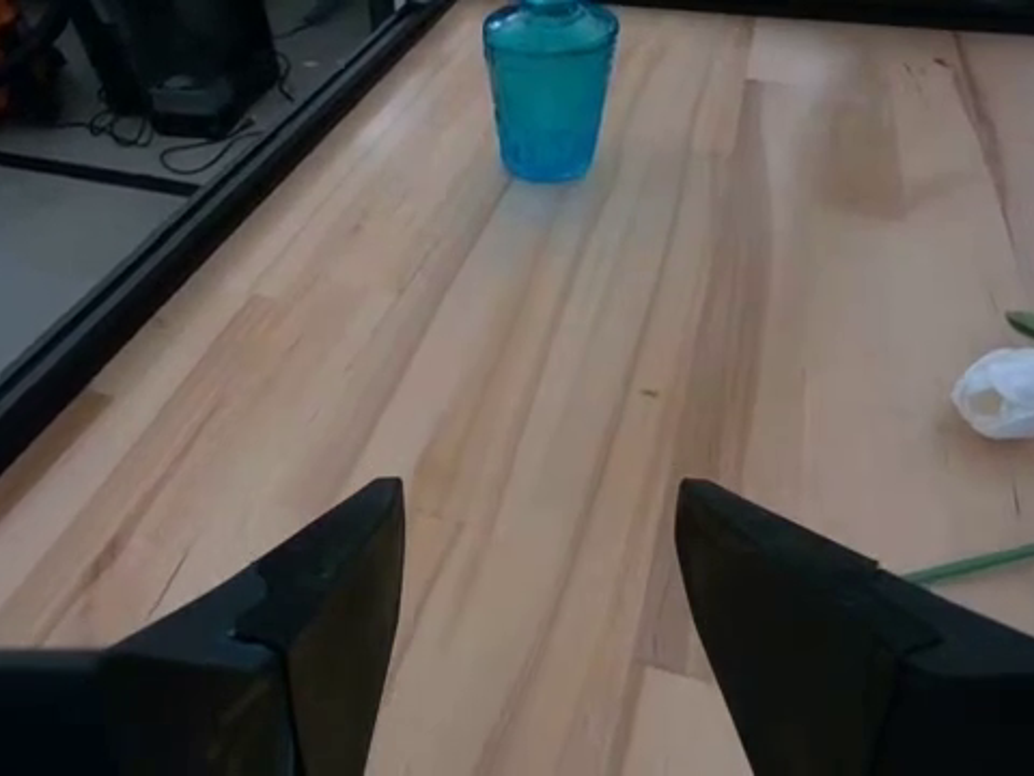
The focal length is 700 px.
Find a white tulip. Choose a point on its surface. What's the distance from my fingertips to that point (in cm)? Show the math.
Where the fingertips would meet: pixel (551, 516), depth ≈ 11.0 cm
White tulip: pixel (1015, 389), depth ≈ 24.0 cm
Ahead = object depth - fingertip depth = 24.0 - 11.0 = 13.0 cm
Right of the fingertips ≈ 17.3 cm
Down from the fingertips ≈ -2.1 cm
Straight-line distance = √(ahead² + right² + down²) = √(13.0² + 17.3² + (-2.1)²) = 21.7 cm
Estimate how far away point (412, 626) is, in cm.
22.3
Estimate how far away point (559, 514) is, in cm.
24.9
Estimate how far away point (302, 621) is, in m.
0.063
